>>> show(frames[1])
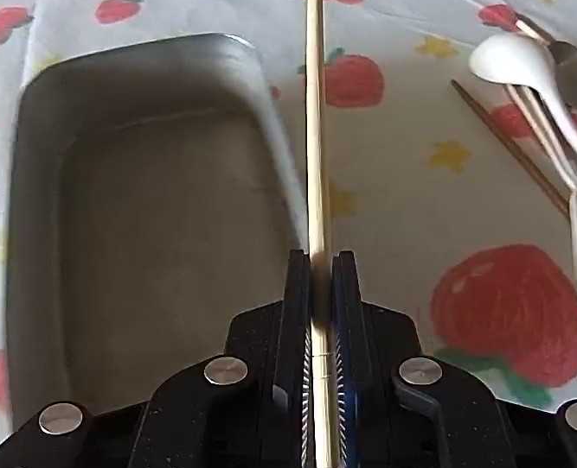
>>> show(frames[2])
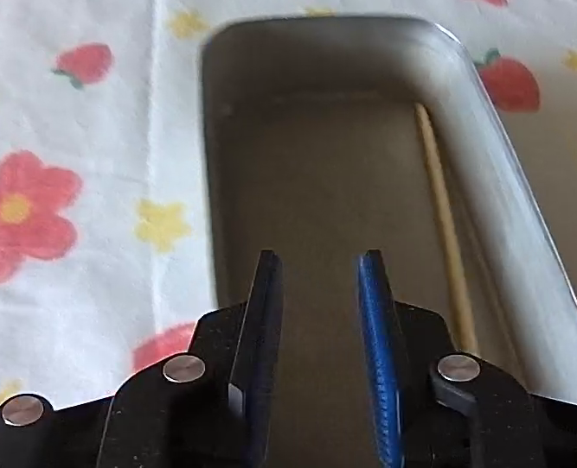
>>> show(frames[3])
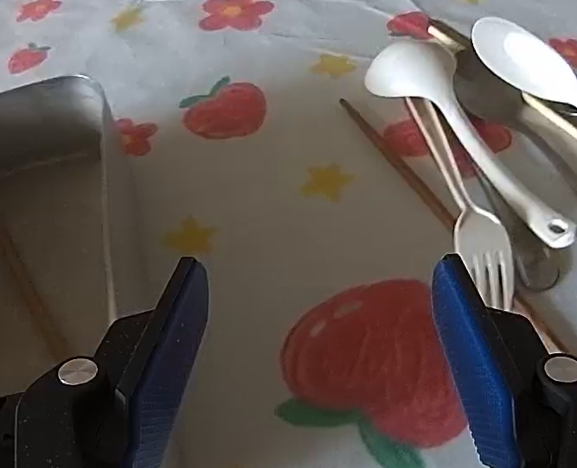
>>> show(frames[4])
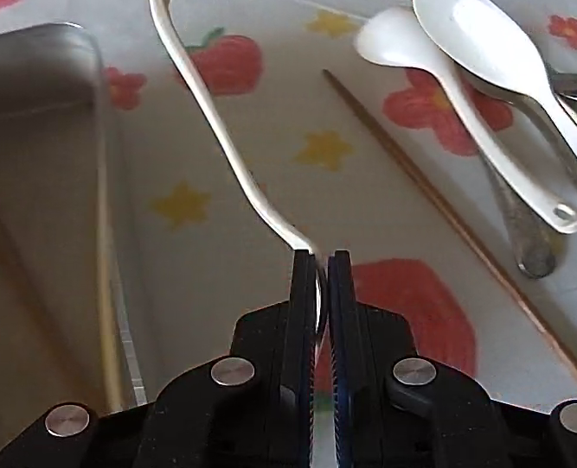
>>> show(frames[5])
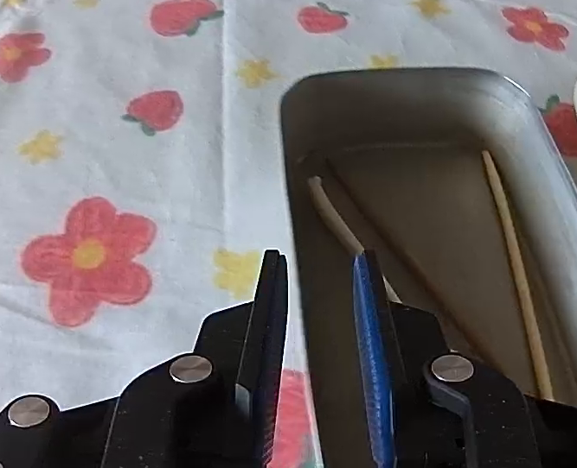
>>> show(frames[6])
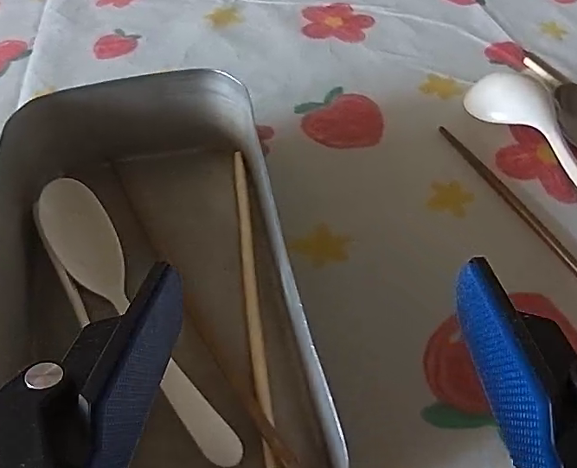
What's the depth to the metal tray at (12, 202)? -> Approx. 0.223 m
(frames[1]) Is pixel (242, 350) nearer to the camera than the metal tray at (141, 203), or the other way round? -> Pixel (242, 350)
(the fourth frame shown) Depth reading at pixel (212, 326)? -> Approx. 0.211 m
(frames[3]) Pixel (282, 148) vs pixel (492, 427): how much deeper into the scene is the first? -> Approx. 0.206 m
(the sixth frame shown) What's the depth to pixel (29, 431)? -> Approx. 0.070 m
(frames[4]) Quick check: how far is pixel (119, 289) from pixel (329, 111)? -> Approx. 0.149 m
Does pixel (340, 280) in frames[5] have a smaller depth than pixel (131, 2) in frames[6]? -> Yes
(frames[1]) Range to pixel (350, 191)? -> Approx. 0.269 m
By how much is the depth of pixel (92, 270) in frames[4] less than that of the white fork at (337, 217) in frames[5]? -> 0.034 m
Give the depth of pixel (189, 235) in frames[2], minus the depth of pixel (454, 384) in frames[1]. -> 0.152 m
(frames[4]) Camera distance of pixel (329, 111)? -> Approx. 0.263 m
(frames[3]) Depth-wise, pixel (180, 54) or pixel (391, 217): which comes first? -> Pixel (391, 217)
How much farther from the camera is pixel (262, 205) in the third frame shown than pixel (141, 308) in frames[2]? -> 0.044 m
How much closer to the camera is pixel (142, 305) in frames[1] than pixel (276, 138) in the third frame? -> 0.048 m
